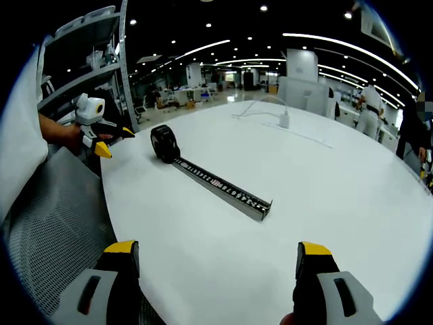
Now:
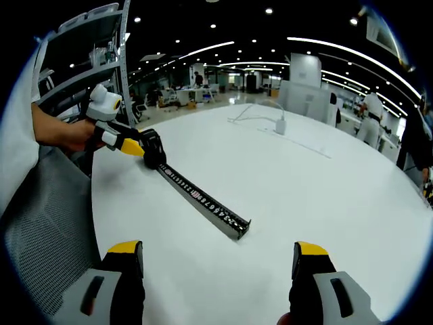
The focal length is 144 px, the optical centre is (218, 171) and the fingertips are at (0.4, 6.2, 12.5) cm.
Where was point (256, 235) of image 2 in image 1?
[277, 216]
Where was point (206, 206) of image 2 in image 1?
[227, 192]
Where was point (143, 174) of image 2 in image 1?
[158, 168]
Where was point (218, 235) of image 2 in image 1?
[239, 219]
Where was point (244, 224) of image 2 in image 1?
[266, 205]
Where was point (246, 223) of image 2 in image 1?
[268, 205]
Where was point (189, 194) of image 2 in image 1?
[209, 183]
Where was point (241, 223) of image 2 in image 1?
[263, 204]
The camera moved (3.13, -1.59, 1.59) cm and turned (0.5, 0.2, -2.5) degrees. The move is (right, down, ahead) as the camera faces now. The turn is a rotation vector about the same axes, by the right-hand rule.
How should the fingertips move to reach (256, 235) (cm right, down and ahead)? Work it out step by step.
Same point in image 1: (277, 216)
Lens distortion: too large to triangulate
Estimated depth ≈ 17.6 cm
Right of the camera ≈ 5.1 cm
Down from the camera ≈ 8.7 cm
From the fingertips = (right, down, depth) − fingertips = (5.1, 8.7, 17.6) − (0.4, 6.2, 12.5) = (4.7, 2.5, 5.1) cm
Between the fingers? no
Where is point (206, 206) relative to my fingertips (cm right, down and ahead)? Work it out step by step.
Same point in image 1: (227, 192)
Lens distortion: small
Corrected for the turn = (227, 192) rotated by (-0.5, -0.2, 2.5) degrees = (226, 194)
Disparity in x = 226 − 206 = 20 px
Pixels from centre = 226 − 218 = 8 px
Depth = (focal length × move right − pixels from centre × move ahead) / disparity = (144 × 3.13 − 8 × 1.59) / 20 = (450.72 − 12.72) / 20 = 438 / 20 = 21.9 cm
Right of the camera = (x − centre x) × depth / focal length = (206 − 218) × 21.9 / 144 = -1.8 cm
Down from the camera = (y − centre y) × depth / focal length = (206 − 171) × 21.9 / 144 = 5.3 cm
From the fingertips = (right, down, depth) − fingertips = (-1.8, 5.3, 21.9) − (0.4, 6.2, 12.5) = (-2.2, -0.9, 9.4) cm
Between the fingers? no
